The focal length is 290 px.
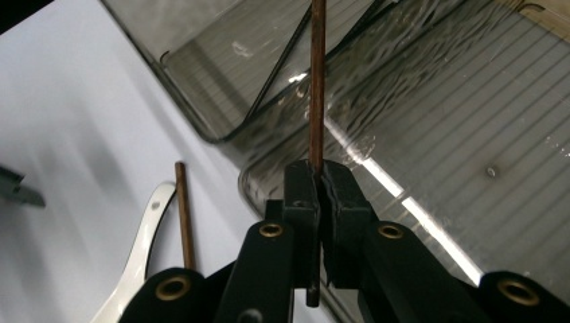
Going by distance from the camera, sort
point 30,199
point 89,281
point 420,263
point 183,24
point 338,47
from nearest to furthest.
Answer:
point 420,263 → point 338,47 → point 30,199 → point 89,281 → point 183,24

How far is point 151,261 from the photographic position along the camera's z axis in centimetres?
20.8

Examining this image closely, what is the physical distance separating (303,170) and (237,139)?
0.062 meters

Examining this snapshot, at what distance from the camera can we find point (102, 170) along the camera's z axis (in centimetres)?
24.0

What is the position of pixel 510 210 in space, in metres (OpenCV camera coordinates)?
(0.139, 0.030, 0.179)

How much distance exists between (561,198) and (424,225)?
0.083 metres

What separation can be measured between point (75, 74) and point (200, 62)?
0.129 meters

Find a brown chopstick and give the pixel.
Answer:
[317,81]

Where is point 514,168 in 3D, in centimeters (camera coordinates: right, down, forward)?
(14.8, 0.5, 18.7)

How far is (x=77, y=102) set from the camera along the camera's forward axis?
268mm

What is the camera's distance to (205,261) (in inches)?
7.92

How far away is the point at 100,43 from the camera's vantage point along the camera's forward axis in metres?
0.287

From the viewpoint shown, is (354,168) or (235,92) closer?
(354,168)

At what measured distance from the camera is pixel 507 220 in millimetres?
178

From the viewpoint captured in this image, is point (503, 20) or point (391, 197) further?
point (503, 20)

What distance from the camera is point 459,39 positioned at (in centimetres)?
22.1

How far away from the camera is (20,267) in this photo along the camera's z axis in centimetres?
22.4

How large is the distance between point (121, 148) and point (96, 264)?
0.092 meters
